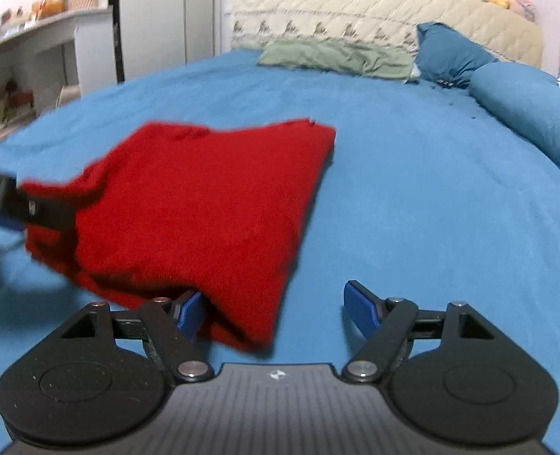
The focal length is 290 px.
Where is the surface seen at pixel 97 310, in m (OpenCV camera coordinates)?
(-0.057, 0.026, 0.075)

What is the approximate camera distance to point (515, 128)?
54.2 cm

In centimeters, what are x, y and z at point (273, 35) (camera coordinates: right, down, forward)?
(-3.5, -101.1, 126.9)

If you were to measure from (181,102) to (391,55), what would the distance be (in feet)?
2.827

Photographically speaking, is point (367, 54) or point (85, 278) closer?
point (85, 278)

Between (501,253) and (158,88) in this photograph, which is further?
(158,88)

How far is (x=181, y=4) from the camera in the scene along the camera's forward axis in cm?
105.6

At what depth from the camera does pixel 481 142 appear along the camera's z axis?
1.226 ft

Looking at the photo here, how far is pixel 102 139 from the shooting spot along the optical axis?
1.081ft

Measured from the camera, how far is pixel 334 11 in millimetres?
1125

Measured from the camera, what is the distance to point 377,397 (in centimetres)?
4.9

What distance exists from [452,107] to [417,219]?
60.1cm

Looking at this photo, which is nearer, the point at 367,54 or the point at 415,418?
the point at 415,418

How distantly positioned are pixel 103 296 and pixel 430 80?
54.13 inches

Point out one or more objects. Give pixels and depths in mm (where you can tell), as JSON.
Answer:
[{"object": "quilted beige headboard", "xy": [369, 14], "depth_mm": 1082}, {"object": "blue bolster", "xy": [531, 107]}]

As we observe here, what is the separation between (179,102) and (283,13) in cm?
115.7

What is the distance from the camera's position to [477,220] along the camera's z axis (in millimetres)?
207

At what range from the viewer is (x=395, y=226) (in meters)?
0.205
